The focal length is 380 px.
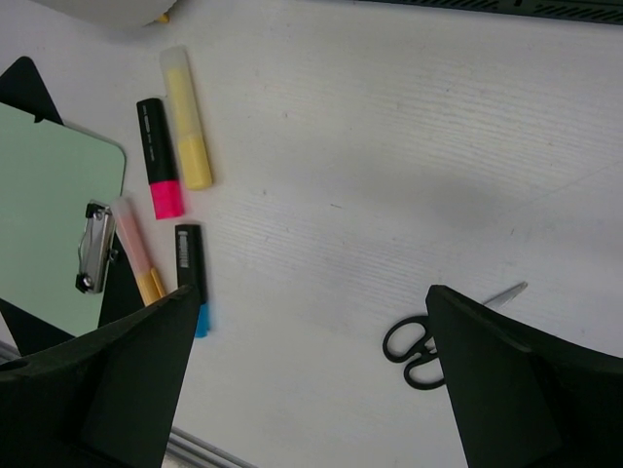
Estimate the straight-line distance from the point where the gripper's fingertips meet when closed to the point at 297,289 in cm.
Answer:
18.0

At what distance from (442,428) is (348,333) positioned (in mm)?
106

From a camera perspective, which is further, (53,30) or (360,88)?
(53,30)

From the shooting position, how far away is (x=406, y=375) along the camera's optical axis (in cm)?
30.5

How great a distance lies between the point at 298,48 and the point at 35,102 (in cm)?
28.5

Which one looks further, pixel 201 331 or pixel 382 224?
pixel 201 331

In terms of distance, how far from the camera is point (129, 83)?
0.344 m

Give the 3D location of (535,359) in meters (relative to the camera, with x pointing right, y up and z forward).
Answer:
(0.045, -0.025, 0.077)

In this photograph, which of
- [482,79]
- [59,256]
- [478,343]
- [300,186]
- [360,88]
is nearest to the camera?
[478,343]

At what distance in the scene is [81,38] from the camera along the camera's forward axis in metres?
0.352

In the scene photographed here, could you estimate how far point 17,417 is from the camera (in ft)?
0.196

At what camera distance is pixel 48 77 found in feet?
1.221

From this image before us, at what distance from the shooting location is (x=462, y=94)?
10.27 inches

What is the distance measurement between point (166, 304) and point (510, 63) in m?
0.255

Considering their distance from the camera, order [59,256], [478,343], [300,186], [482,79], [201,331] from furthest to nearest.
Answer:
[59,256] > [201,331] > [300,186] > [482,79] > [478,343]

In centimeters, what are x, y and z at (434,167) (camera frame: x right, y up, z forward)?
(8.5, 5.0, 27.5)

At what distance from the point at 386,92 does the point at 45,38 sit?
1.102 feet

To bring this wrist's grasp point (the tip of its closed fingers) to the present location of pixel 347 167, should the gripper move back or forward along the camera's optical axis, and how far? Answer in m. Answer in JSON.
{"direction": "forward", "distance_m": 0.146}

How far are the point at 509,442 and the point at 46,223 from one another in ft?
1.497

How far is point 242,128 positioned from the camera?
0.317 meters

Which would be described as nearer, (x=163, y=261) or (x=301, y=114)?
(x=301, y=114)

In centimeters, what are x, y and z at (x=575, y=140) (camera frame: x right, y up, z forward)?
(16.8, 6.2, 24.5)

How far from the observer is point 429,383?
30.3 cm

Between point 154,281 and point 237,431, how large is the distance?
0.168 metres

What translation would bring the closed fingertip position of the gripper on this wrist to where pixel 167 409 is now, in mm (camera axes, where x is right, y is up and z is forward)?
(-44, -31, -30)

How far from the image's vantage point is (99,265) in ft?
1.256

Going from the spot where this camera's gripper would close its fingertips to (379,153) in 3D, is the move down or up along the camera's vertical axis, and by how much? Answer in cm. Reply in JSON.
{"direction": "up", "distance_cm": 8.5}
